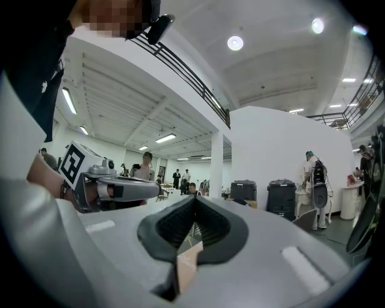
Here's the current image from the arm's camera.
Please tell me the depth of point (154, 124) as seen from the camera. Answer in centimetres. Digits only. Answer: 273
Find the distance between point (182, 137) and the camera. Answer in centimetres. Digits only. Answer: 367
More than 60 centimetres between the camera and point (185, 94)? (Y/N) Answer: Y
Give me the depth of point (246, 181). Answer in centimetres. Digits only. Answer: 201
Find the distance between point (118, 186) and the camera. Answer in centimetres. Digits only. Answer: 10
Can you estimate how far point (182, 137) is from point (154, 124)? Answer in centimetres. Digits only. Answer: 128
